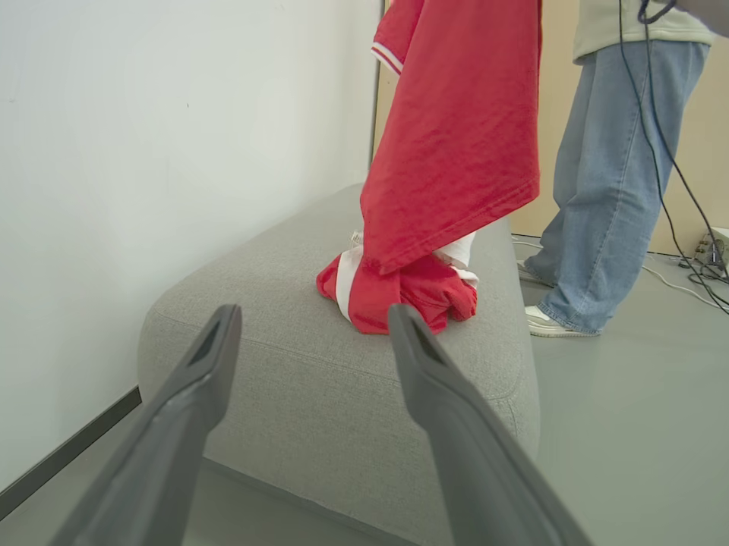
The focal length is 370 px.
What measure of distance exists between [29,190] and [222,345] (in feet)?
2.153

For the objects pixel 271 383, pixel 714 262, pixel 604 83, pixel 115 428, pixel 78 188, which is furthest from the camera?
pixel 714 262

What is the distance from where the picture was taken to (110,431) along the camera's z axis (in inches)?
27.70

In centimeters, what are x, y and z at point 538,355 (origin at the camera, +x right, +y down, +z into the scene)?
(48.2, 23.2, 106.6)

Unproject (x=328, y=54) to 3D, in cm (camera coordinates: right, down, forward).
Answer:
(-13.3, -80.3, 135.8)

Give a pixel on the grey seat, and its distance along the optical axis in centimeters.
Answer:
[292, 342], 47.2 centimeters

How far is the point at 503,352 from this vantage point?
1.587 ft

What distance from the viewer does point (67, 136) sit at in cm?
54.6

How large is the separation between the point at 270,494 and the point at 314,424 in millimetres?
287

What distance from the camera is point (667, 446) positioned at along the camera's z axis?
0.812 m

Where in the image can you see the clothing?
(452,152)

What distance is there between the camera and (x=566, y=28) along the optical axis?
5.641ft

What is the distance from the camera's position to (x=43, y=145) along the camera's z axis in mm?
513

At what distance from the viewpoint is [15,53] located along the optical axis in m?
0.454

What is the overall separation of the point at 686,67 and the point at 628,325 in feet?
2.578

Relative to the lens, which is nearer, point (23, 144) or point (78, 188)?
point (23, 144)

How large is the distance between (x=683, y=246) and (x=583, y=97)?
1.286 meters

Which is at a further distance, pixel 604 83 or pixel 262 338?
pixel 604 83

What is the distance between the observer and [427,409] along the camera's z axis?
8.3 centimetres
